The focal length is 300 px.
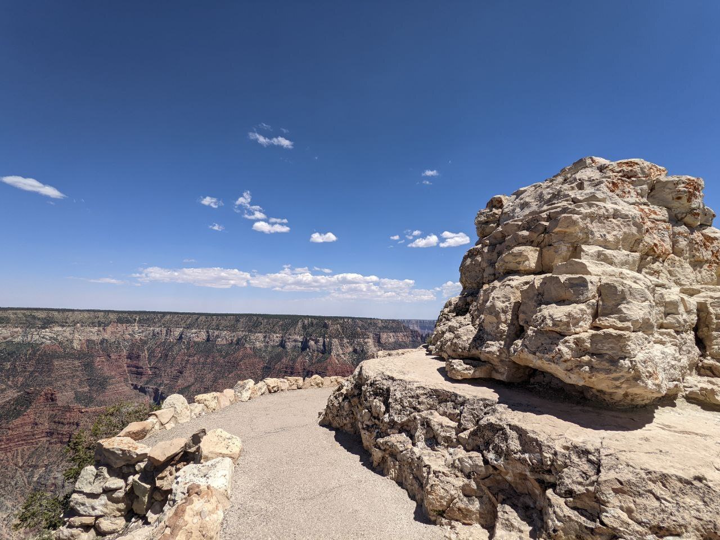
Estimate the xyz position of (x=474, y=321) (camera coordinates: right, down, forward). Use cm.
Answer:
(474, 213, 1234)

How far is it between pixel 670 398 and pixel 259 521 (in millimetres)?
11971

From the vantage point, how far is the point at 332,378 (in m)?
24.6

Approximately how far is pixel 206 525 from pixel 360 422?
20.5 ft

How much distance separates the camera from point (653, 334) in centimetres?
788

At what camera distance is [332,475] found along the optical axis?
10.3 meters

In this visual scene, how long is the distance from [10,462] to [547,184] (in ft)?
275

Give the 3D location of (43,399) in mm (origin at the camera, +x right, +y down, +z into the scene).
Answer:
(-63840, 26000, 60031)

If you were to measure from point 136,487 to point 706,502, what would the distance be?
652 inches

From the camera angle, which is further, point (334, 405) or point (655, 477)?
point (334, 405)

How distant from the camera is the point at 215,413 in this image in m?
17.0

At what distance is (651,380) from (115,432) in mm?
23708

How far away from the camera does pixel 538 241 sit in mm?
11203

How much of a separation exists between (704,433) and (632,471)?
2.87 meters

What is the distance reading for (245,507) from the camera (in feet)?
28.2

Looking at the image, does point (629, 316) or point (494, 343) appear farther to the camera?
point (494, 343)

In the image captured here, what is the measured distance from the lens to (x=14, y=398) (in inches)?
2368

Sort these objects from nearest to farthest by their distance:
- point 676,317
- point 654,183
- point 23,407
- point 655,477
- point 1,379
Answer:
1. point 655,477
2. point 676,317
3. point 654,183
4. point 23,407
5. point 1,379

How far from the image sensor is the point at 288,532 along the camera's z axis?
7.72m

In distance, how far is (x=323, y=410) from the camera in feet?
53.3

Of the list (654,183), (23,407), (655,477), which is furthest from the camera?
(23,407)

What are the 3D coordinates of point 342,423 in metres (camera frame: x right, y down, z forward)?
(-0.81, 7.23, 14.06)

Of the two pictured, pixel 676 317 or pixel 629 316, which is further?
pixel 676 317
